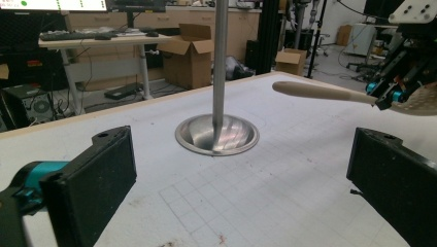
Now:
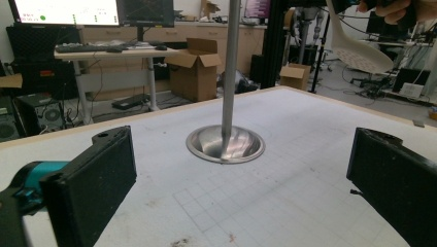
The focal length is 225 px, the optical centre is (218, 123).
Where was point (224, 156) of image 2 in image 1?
[215, 148]
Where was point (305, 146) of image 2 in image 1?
[302, 135]
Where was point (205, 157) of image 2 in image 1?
[195, 150]
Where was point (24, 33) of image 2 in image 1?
[6, 20]
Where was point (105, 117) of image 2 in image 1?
[97, 108]
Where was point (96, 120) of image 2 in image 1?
[88, 111]
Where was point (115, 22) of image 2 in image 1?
[103, 7]
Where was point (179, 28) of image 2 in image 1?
[171, 13]
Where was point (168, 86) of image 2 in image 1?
[162, 74]
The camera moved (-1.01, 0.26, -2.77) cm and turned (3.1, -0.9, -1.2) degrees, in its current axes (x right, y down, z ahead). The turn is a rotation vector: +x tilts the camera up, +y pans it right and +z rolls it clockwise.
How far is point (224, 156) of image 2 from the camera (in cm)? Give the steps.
Same point in image 1: (215, 148)
Lens distortion: small
With the camera's turn undone = (215, 148) rotated by (-3.1, 0.9, 1.2) degrees = (218, 160)
Parallax in x = 218 - 224 = -6 px, too small to triangulate
Depth ≈ 38.2 cm
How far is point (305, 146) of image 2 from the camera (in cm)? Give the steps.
Same point in image 1: (302, 135)
Lens distortion: small
With the camera's turn undone = (302, 135) rotated by (-3.1, 0.9, 1.2) degrees = (306, 149)
Parallax in y = 149 - 146 = 3 px, too small to triangulate
Depth ≈ 43.4 cm
